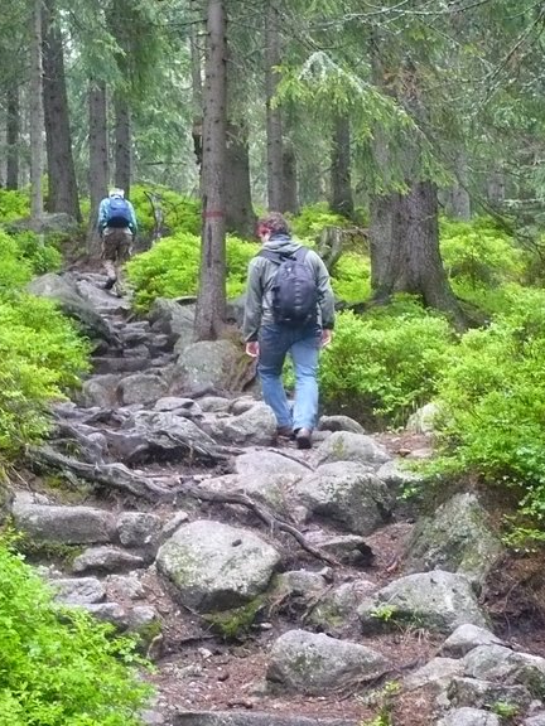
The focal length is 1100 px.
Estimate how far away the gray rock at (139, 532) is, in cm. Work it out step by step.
Edges: (115, 524), (163, 524)
Real size ≈ 31.0 cm
Size in the image = 163 − 115 = 48 px
Distance = focal length × real size / size in the image = 1100 × 31.0 / 48 = 710.4 cm
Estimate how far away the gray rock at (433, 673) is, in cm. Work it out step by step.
Edges: (404, 676), (464, 668)
Real size ≈ 30.3 cm
Size in the image = √((464 − 404)² + (676 − 668)²) = 61 px
Distance = focal length × real size / size in the image = 1100 × 30.3 / 61 = 546.4 cm
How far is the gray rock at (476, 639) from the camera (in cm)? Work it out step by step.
Edges: (441, 653), (499, 638)
Real size ≈ 32.3 cm
Size in the image = √((499 − 441)² + (653 − 638)²) = 60 px
Distance = focal length × real size / size in the image = 1100 × 32.3 / 60 = 592.2 cm
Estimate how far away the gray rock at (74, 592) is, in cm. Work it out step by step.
Edges: (53, 592), (106, 590)
Real size ≈ 30.6 cm
Size in the image = √((106 − 53)² + (592 − 590)²) = 53 px
Distance = focal length × real size / size in the image = 1100 × 30.6 / 53 = 635.1 cm
